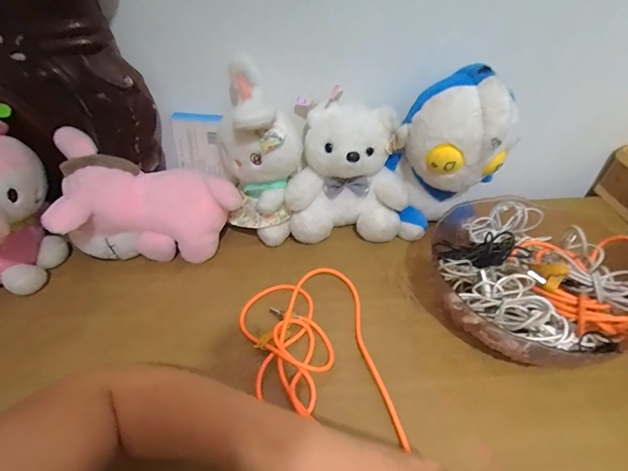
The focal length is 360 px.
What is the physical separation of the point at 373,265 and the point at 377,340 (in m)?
0.129

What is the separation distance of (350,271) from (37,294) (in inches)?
17.49

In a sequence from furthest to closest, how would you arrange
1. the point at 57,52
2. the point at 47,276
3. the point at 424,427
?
1. the point at 47,276
2. the point at 57,52
3. the point at 424,427

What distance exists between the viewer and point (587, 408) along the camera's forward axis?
393 mm

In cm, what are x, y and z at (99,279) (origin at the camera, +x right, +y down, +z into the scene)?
(-31.8, 6.6, 53.9)

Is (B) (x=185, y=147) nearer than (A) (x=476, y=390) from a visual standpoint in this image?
No

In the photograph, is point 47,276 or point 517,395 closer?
point 517,395

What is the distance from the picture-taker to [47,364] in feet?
1.536

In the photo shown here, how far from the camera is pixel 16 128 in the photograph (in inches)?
19.97

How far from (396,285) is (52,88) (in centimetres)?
57.5

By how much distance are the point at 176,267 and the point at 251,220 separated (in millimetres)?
132

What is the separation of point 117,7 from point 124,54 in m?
0.052

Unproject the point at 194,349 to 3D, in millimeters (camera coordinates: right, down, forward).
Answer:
(-155, 147, 469)

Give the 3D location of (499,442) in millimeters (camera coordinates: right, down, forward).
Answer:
(192, 214, 377)

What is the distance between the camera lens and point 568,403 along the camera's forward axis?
397 millimetres

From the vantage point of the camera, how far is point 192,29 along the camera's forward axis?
54.9cm

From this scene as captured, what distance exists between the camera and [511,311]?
16.35 inches

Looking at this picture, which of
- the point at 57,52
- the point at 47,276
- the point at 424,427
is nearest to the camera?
the point at 424,427

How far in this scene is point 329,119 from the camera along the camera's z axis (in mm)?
508

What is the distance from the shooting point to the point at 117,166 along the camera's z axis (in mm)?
489

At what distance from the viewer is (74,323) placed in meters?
0.482

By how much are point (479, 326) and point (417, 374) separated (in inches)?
3.59
